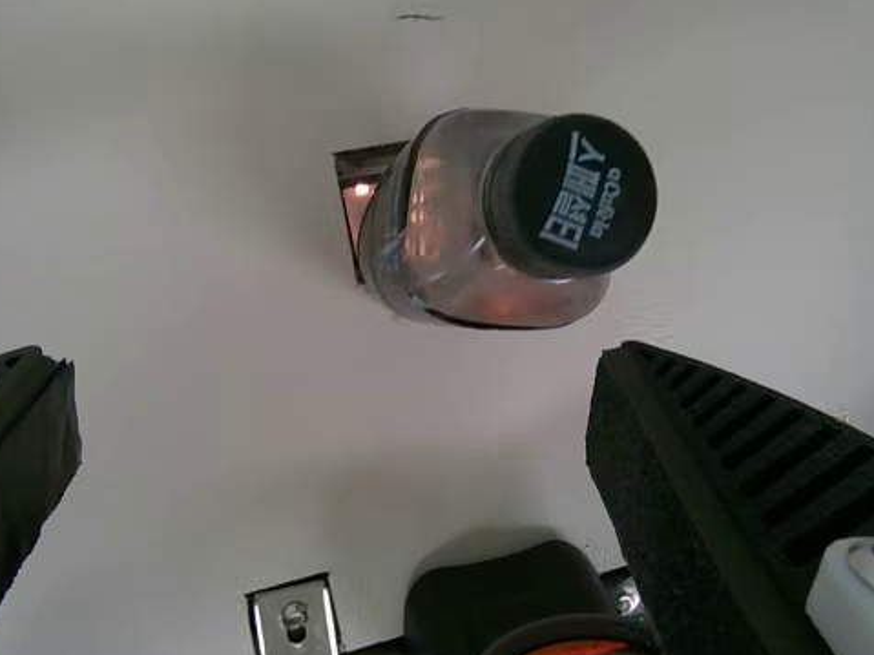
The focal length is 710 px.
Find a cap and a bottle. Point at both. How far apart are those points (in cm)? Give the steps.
Cap: at (570, 194), depth ≈ 16.9 cm
Bottle: at (500, 221), depth ≈ 17.2 cm
Difference in the image plane ≈ 1.7 cm
Depth difference = 17.2 - 16.9 = 0.3 cm
Straight-line distance = √(difference in the image plane² + depth difference²) = √(1.7² + 0.3²) = 1.7 cm
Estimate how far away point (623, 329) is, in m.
0.350
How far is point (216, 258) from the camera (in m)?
0.314
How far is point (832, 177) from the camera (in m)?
0.372
